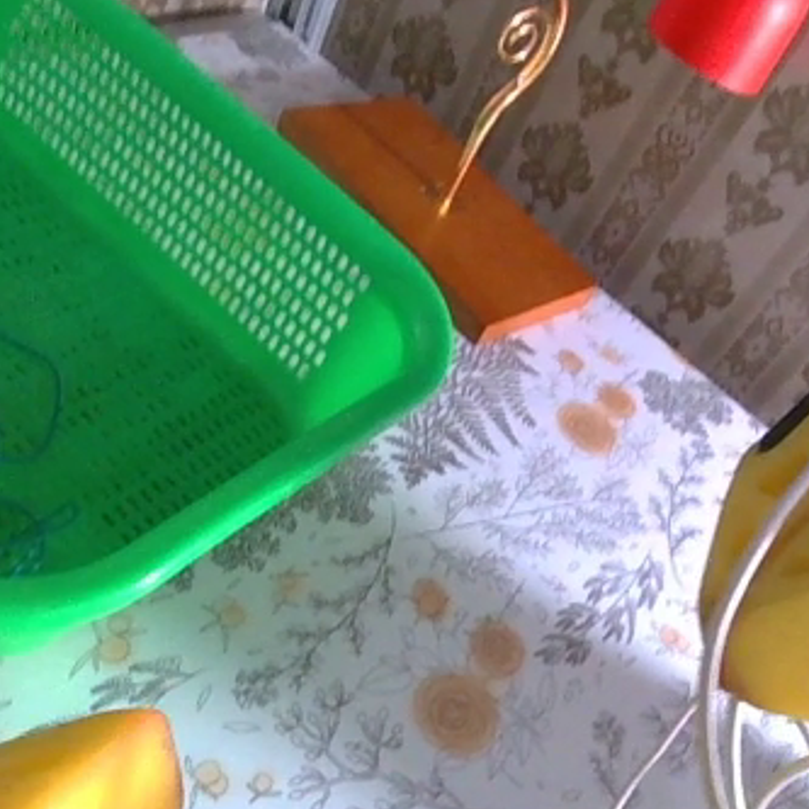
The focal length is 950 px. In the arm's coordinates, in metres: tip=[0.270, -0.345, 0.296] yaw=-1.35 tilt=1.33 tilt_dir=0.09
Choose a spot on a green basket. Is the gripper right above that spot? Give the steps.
Green basket: at (64, 319)
Going straight down, the gripper lands: below the picture
Gap right in the picture ~ -0.122 m
Gap up in the picture ~ 0.314 m
Picture right, in the arm's axes = (cos(yaw), sin(yaw)) = (cos(-1.35), sin(-1.35)) = (0.219, -0.976)
Picture up, in the arm's axes = (-sin(yaw), cos(yaw)) = (0.976, 0.219)
Move = gap right * picture right + gap up * picture up = -0.122 * (0.219, -0.976) + 0.314 * (0.976, 0.219) = (0.280, 0.188) m
New position = tip + move = (0.270, -0.345) + (0.280, 0.188) = (0.550, -0.157) m
Distance to move = sqrt(0.280**2 + 0.188**2) = 0.337 m
Lined up (within 0.02 m)? 0.337 >= 0.02, so no
